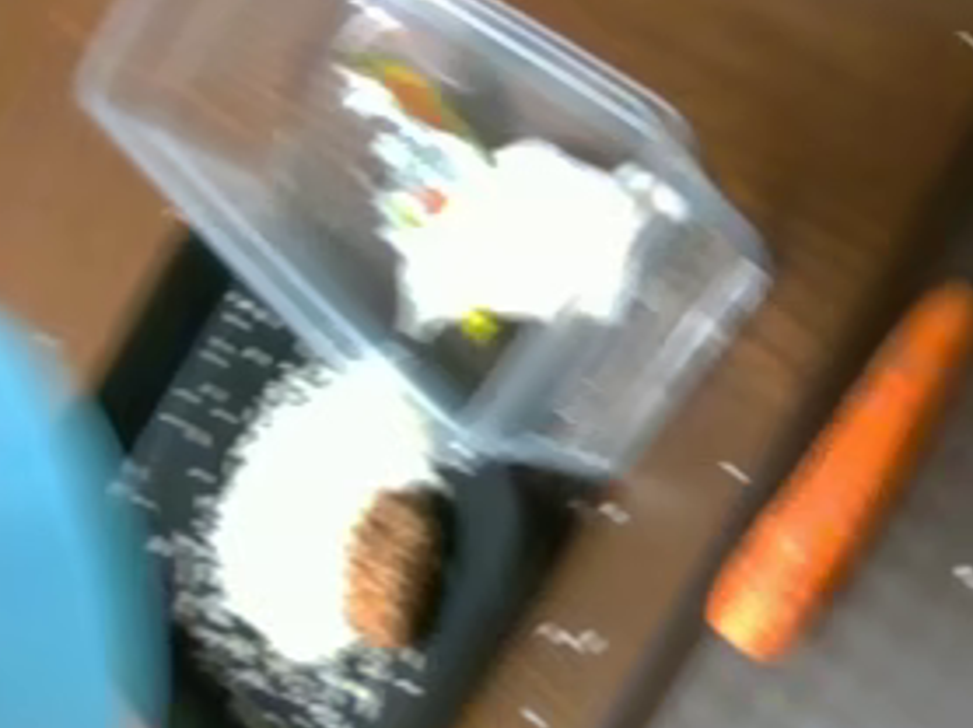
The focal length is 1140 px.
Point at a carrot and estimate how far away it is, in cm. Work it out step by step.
Pixel: (806, 537)
Endpoints: (735, 643), (972, 287)
Size in the image = √((972 - 735)² + (643 - 287)²) = 428 px
Physical size ≈ 13.6 cm
Depth = focal length × physical size / size in the image = 1140 × 13.6 / 428 = 36.2 cm
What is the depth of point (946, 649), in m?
0.347
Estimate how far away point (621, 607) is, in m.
0.415
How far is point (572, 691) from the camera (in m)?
0.418
